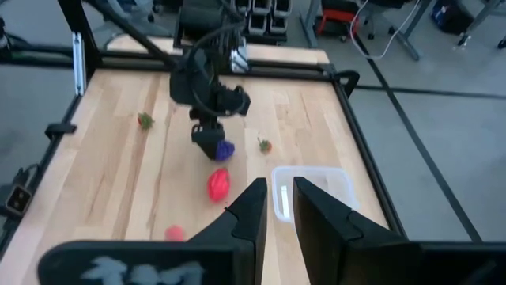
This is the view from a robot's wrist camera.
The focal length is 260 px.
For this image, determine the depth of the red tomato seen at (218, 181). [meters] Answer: ~0.516 m.
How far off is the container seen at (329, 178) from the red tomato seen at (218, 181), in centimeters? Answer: ~26.6 cm.
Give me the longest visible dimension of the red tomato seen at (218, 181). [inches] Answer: ~2.5 in.
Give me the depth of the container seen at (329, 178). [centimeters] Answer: ~60.7 cm.
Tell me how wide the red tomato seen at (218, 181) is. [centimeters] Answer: ~4.4 cm.
